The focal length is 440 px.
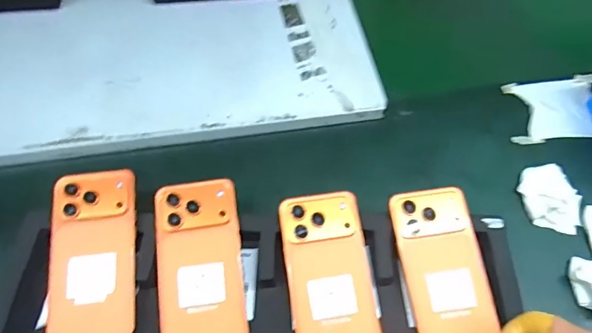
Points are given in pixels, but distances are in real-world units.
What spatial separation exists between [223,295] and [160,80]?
308mm

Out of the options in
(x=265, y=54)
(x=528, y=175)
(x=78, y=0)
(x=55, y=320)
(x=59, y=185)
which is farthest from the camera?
(x=78, y=0)

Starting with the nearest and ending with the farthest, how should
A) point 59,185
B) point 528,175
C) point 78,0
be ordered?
1. point 59,185
2. point 528,175
3. point 78,0

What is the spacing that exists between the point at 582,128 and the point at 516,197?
15.2 centimetres

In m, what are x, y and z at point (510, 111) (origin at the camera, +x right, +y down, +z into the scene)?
(0.281, -0.072, 0.567)

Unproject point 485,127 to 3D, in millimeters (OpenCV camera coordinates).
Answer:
(244, -50, 556)

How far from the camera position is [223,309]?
15.88 inches

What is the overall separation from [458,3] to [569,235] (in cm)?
68.2

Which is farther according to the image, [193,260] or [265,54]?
[265,54]

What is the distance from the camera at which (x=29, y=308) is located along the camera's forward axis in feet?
1.34

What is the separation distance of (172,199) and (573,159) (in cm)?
46.9

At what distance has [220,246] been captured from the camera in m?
0.42

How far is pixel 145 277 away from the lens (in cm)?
41.7

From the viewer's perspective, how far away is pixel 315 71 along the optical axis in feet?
1.90

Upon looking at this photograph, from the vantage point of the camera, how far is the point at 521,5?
927 millimetres

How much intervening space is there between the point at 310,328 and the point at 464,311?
0.14 metres

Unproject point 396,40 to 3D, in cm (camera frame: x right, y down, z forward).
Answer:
(23.4, -29.0, 102.1)

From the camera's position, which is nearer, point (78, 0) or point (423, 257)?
point (423, 257)

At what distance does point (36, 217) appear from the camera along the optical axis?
1.468ft

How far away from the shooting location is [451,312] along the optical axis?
39.9 centimetres

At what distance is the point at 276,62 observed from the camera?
1.948 feet

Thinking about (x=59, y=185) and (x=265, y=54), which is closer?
(x=59, y=185)

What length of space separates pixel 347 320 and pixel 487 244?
16.2 cm
